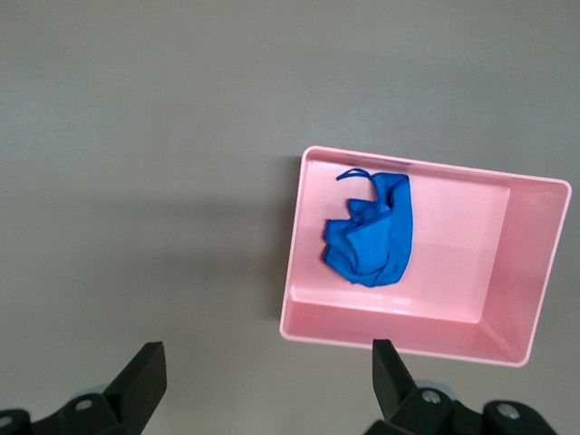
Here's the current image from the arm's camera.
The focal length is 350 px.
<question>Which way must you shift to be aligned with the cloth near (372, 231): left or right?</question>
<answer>Right</answer>
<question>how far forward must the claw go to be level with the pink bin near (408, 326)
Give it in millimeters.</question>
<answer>Roughly 332 millimeters</answer>
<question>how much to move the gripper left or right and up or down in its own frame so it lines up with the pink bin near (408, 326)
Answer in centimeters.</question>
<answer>Right 18.4 centimeters, down 13.7 centimeters</answer>
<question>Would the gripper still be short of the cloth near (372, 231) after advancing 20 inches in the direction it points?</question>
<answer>No</answer>
